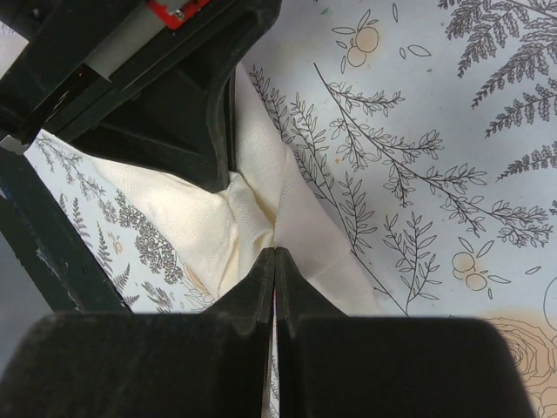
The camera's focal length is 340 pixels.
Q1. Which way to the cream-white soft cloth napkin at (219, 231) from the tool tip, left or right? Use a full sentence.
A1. Horizontally, the cream-white soft cloth napkin at (219, 231) is offset from the gripper to the left.

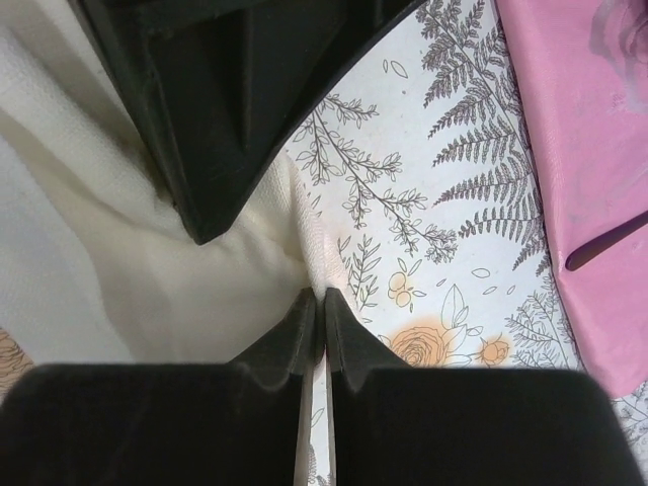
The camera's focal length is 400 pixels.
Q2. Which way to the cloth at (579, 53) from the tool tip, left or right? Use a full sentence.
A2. Horizontally, the cloth at (579, 53) is offset from the gripper to the right.

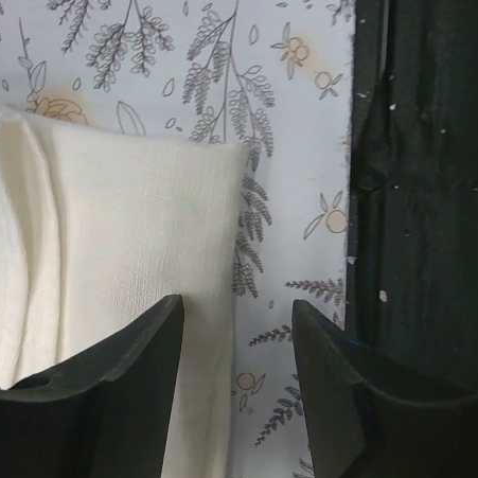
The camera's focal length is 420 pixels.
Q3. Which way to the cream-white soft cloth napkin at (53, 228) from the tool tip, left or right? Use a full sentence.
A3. Horizontally, the cream-white soft cloth napkin at (53, 228) is offset from the gripper to the left.

